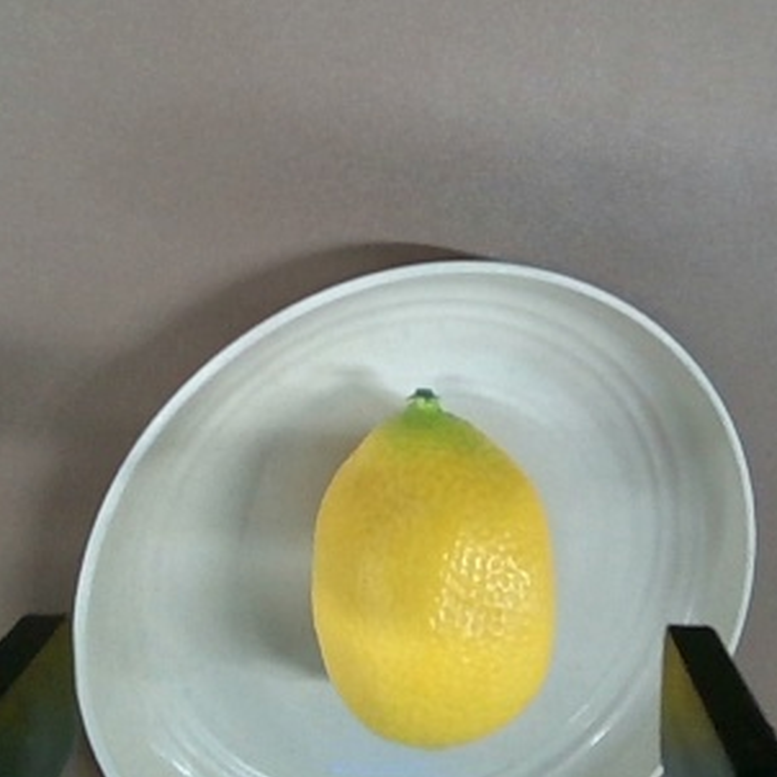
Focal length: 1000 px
Give me the depth of the lemon. Roughly is fine. Tell me briefly.
Answer:
The lemon has a depth from the camera of 23 cm.
I'd like to know the width of the lemon. Roughly is fine. Tell me briefly.
Answer:
A grasp on the lemon requires a jaw opening of about 6 cm.
From the image, estimate how long the lemon really is. Roughly is fine. Tell me briefly.
Answer:
From one end to the other, the lemon is roughly 9 cm.
